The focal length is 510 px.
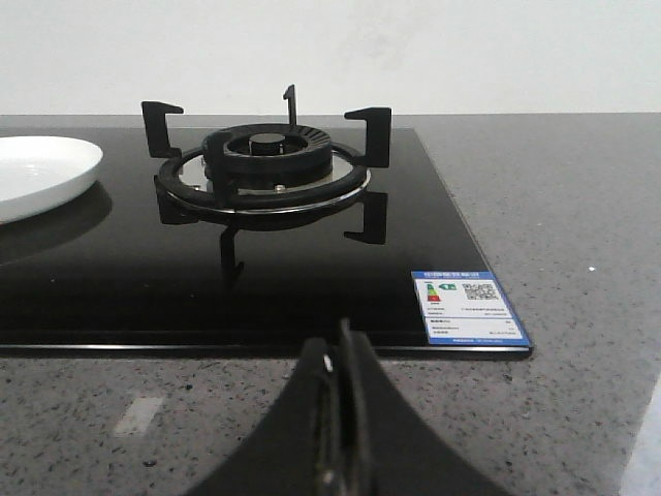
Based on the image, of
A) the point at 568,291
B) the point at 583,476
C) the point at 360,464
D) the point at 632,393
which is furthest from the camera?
the point at 568,291

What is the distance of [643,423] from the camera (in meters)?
0.202

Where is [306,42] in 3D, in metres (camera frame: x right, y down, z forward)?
(-0.027, -0.252, 0.666)

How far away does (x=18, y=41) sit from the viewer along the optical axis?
672mm

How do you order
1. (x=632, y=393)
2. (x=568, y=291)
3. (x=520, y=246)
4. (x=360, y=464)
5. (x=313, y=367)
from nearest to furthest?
(x=360, y=464)
(x=313, y=367)
(x=632, y=393)
(x=568, y=291)
(x=520, y=246)

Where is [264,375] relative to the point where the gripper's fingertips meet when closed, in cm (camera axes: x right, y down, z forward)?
(-3.0, 2.9, 10.8)

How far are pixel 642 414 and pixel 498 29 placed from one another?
1.859ft

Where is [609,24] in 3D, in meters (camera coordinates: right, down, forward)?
(0.357, -0.267, 0.648)

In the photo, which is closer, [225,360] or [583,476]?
[583,476]

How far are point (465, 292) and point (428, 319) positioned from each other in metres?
0.033

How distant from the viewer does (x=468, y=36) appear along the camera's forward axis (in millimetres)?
659

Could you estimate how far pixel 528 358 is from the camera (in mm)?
237

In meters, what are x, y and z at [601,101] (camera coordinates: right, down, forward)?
(0.370, -0.181, 0.693)

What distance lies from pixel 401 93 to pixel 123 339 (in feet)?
1.800

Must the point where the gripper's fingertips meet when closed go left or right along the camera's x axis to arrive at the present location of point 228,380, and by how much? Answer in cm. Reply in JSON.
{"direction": "left", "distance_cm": 4.6}

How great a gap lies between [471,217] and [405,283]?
4.99 inches

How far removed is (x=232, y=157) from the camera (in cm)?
39.0

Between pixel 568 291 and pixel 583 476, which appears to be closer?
pixel 583 476

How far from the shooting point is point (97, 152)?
0.436 meters

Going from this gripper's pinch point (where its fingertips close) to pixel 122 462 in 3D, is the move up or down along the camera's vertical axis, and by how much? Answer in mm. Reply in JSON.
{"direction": "down", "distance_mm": 50}

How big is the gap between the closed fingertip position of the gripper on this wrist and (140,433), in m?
0.118

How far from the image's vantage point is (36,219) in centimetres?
35.9

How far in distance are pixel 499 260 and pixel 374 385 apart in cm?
25.3

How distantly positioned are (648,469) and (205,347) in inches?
7.16

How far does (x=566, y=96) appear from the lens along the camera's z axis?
0.690m

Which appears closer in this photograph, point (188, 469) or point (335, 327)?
point (188, 469)

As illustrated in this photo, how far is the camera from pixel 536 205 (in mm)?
406
